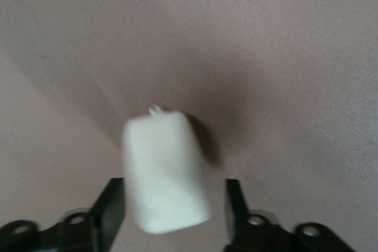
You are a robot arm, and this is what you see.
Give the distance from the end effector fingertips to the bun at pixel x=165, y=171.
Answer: 2.4 centimetres.
